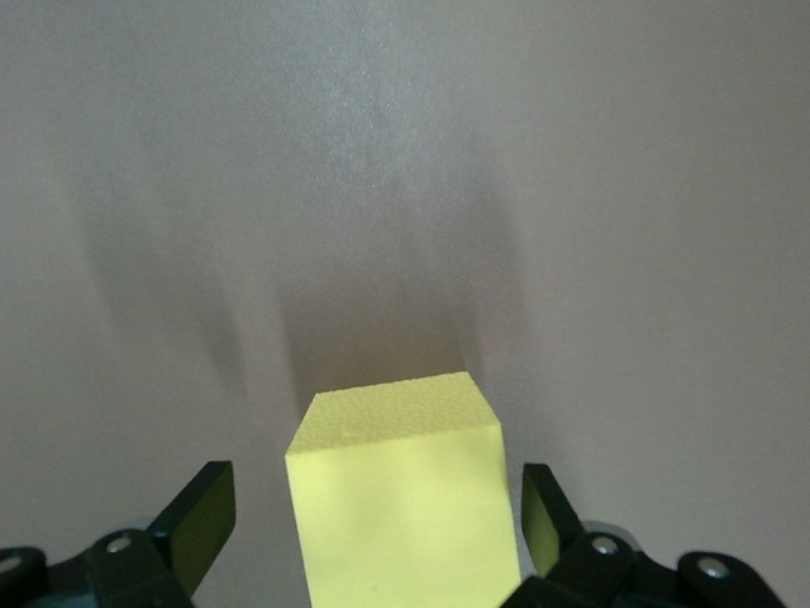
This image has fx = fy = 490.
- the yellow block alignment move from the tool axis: right: 7 mm, then up: 21 mm
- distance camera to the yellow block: 137 mm
